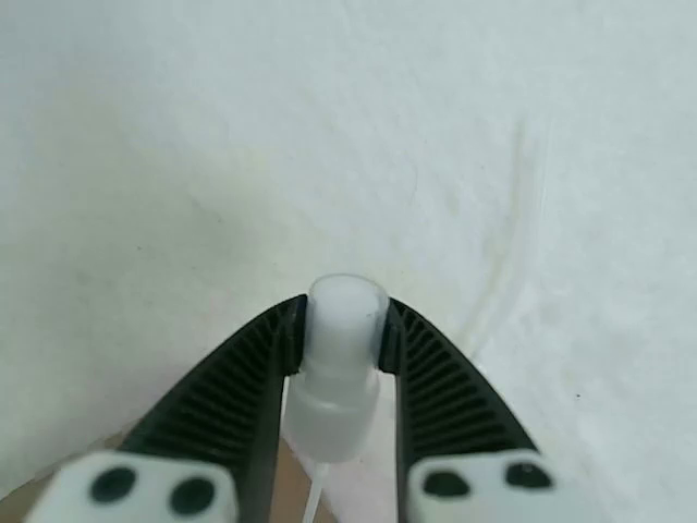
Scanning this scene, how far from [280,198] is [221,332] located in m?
0.072

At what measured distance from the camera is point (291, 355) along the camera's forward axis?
0.124 meters

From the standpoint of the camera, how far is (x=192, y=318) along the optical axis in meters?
0.234

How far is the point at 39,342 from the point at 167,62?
15.3cm

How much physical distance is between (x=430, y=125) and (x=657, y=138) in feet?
0.286

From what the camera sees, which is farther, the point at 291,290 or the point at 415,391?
the point at 291,290

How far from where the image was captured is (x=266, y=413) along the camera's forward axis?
3.91 inches

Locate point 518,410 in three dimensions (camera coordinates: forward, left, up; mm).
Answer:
(227, -74, -68)

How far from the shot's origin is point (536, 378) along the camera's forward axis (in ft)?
0.728

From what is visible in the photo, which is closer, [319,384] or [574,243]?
[319,384]

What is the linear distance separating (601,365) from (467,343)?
0.058 metres

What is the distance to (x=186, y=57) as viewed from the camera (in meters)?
0.203

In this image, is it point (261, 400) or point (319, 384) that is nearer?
point (261, 400)

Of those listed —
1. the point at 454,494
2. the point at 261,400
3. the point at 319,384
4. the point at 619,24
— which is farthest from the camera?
the point at 619,24

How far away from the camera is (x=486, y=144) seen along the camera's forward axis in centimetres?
19.9

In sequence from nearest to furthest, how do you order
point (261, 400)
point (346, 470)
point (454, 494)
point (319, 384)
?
point (454, 494)
point (261, 400)
point (319, 384)
point (346, 470)

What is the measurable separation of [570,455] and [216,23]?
0.245 m

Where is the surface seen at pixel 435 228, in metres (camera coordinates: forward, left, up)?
(0.210, -0.032, 0.014)

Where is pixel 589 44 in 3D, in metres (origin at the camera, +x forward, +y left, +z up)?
(0.185, -0.086, 0.082)

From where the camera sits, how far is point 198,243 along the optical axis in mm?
224

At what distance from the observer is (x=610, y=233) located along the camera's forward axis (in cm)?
20.2

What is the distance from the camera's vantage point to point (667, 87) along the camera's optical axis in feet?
0.609

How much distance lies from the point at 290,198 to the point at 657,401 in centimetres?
18.4
